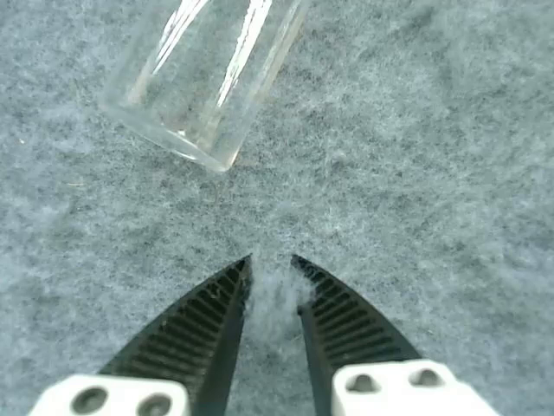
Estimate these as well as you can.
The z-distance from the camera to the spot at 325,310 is 0.097 m.
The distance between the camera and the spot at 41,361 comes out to 0.135 m.
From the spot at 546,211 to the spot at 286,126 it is 0.092 m.
